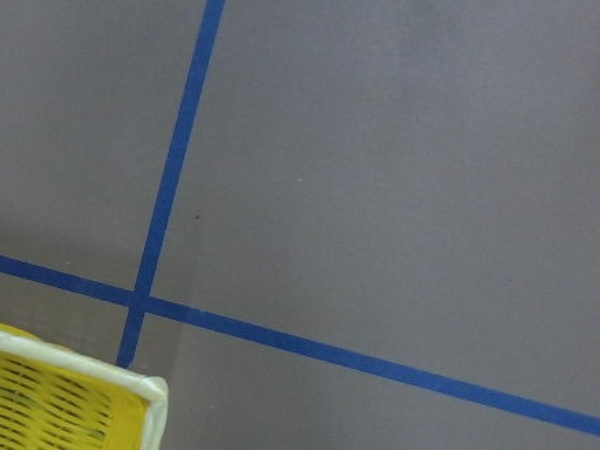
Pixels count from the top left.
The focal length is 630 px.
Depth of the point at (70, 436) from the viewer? 14.0 in
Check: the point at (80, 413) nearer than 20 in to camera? yes
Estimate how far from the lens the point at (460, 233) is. 14.3 in
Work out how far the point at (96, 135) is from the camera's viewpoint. 14.3 in
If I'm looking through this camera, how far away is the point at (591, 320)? 14.4 in
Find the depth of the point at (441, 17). 14.1 in
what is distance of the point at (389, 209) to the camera 14.3 in
